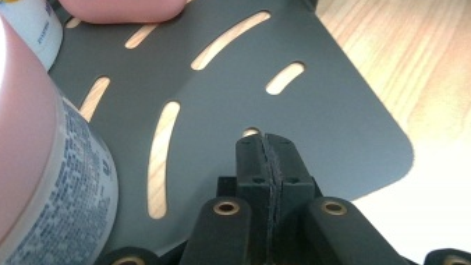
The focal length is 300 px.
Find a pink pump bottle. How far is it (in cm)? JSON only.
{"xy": [102, 3], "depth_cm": 15.2}
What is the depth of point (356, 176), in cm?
12.6
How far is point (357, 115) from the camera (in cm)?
13.9
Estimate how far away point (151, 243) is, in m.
0.117
